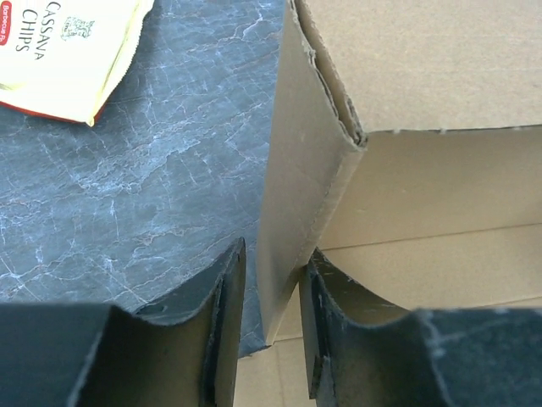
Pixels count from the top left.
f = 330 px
which way to nudge the arm for the cream-and-red snack bag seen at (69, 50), left or right
Answer:
left
You're trying to reach the brown corrugated cardboard box seen at (356, 106). Move left or right?
Answer:
right
how far do I still have to push forward to be even with the cream-and-red snack bag
Give it in cm.
Answer:
18.2
How far does the camera sit from the brown corrugated cardboard box seen at (356, 106)? Give it in cm.
Answer:
7.0
